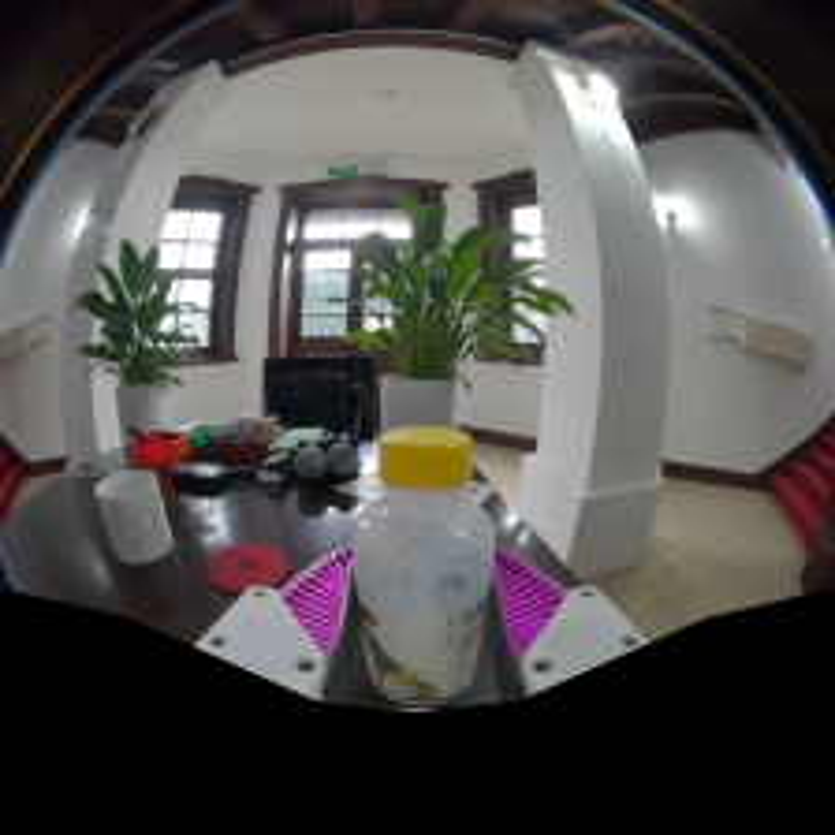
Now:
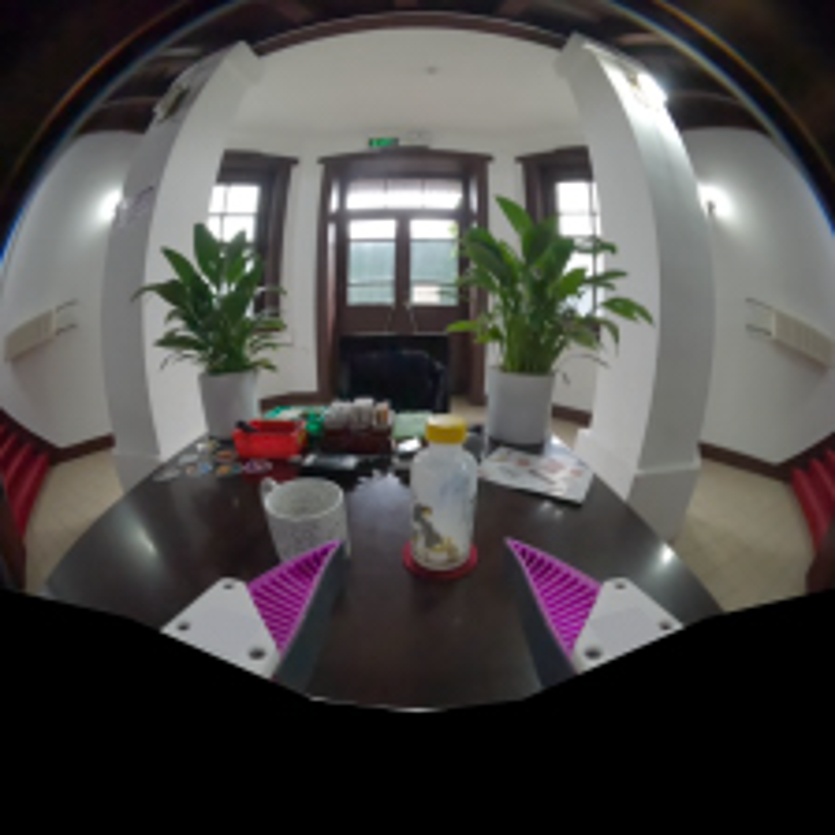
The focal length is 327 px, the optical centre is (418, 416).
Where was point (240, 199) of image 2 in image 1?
[202, 226]
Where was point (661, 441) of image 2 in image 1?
[613, 460]
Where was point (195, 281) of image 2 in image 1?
[119, 295]
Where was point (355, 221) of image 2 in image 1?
[312, 252]
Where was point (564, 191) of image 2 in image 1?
[520, 217]
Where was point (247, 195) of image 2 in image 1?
[210, 222]
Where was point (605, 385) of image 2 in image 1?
[549, 405]
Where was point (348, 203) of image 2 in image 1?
[305, 233]
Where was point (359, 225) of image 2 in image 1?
[315, 255]
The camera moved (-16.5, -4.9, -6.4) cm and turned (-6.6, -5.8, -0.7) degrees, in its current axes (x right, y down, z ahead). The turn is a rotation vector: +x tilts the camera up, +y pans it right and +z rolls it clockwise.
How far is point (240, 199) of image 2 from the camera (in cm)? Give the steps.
Same point in image 1: (202, 226)
Lens distortion: too large to triangulate
Depth ≈ 260.8 cm
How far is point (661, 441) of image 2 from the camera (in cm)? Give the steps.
Same point in image 1: (613, 460)
Lens distortion: too large to triangulate
Depth ≈ 107.0 cm
